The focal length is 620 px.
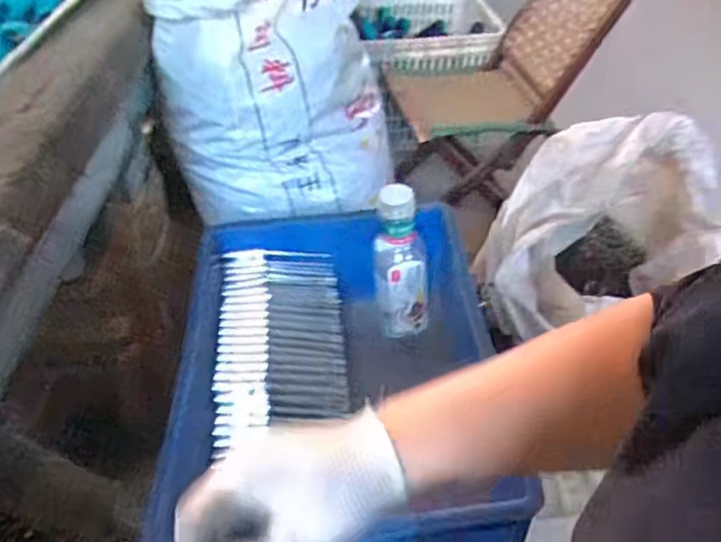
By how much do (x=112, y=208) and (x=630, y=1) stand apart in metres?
1.02

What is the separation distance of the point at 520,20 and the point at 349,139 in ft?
2.83

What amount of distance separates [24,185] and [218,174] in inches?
15.21

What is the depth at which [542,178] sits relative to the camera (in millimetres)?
829

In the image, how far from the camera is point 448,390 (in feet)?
1.23

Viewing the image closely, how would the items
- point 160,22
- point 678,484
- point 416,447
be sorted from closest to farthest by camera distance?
point 678,484, point 416,447, point 160,22

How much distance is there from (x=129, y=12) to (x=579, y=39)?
3.059 ft

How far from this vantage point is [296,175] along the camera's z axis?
0.88 meters

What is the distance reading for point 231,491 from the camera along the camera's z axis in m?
0.33

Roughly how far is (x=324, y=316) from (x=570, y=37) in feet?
3.10

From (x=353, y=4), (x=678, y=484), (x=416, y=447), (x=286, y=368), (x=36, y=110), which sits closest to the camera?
(x=678, y=484)

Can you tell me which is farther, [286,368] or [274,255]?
[274,255]

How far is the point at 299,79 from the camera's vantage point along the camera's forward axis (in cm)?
79.3

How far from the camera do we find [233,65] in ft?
2.42

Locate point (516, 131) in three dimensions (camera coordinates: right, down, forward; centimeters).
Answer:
(34.4, -30.7, 133.0)

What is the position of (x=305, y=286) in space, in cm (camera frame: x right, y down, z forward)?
(-6.8, 1.9, 76.8)

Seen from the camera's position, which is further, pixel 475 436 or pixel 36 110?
pixel 36 110

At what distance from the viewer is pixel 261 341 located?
2.245 ft

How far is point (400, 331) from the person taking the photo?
0.80m

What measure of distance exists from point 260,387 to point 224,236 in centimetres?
22.8

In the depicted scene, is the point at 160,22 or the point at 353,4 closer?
the point at 160,22

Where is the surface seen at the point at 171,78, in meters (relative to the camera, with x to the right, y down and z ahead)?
(-0.234, -0.239, 0.773)

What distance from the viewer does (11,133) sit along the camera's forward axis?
1.690 ft
